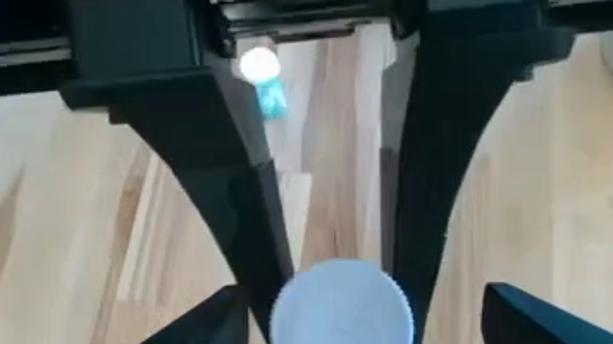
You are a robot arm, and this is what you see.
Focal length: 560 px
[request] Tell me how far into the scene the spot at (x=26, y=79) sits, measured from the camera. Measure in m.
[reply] around 0.115 m
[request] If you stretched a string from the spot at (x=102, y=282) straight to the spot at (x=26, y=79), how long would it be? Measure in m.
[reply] around 0.326 m
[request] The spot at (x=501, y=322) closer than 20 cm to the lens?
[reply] yep
